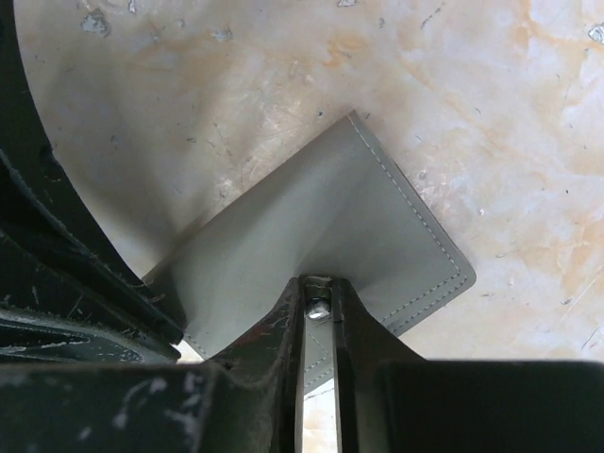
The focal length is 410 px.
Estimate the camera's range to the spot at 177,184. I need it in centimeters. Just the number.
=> 15.9
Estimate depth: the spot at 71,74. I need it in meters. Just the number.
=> 0.149
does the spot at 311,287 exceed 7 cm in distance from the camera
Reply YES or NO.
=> YES
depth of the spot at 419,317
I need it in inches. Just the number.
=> 6.4
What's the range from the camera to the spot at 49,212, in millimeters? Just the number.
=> 106
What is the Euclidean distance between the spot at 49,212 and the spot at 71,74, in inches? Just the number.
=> 2.7
